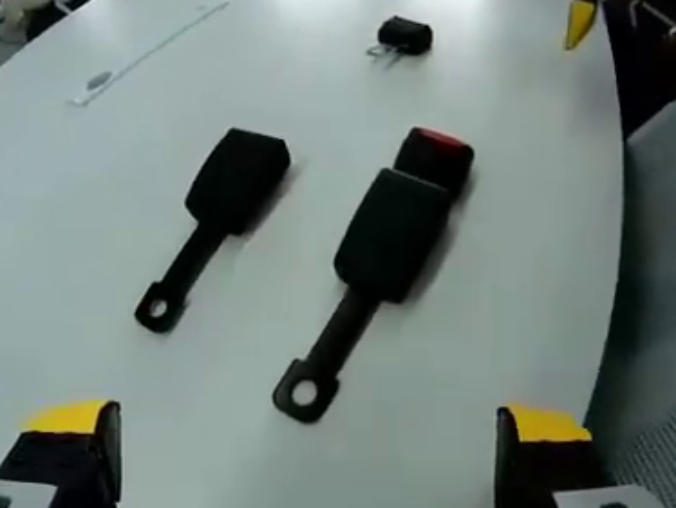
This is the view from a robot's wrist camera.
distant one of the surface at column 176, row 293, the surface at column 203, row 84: surface at column 203, row 84
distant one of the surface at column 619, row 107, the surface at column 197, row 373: surface at column 619, row 107
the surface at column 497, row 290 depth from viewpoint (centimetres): 22.3
